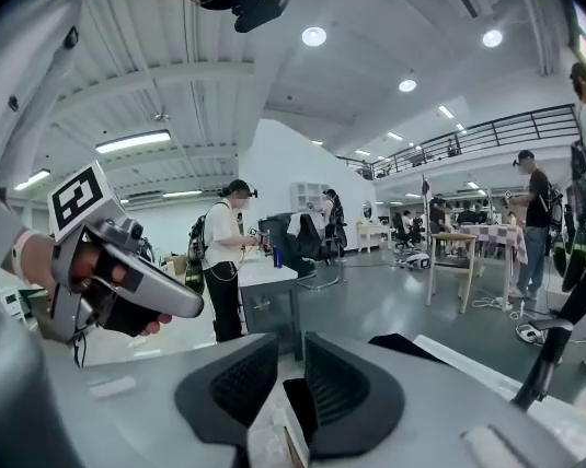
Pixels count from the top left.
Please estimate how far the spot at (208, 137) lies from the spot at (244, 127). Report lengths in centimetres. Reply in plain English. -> Straight-line distance, the spot at (208, 137) to the spot at (244, 127): 85.7 centimetres.
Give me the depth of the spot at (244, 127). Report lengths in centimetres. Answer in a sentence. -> Seen from the camera, the spot at (244, 127) lies at a depth of 223.2 centimetres.
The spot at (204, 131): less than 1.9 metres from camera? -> nope
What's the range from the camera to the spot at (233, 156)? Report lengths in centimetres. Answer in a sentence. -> The depth of the spot at (233, 156) is 313.6 centimetres.
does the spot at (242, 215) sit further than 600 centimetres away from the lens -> nope
